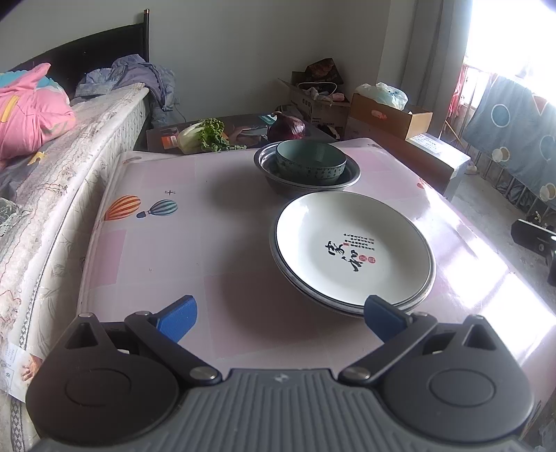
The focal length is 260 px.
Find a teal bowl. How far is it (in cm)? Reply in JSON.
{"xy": [319, 157], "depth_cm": 43.9}
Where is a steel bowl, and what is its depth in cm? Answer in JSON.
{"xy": [265, 157], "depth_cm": 41.2}
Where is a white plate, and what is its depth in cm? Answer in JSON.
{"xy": [386, 259], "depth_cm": 29.9}
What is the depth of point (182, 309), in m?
0.12
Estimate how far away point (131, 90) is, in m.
0.90
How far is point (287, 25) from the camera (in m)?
1.36
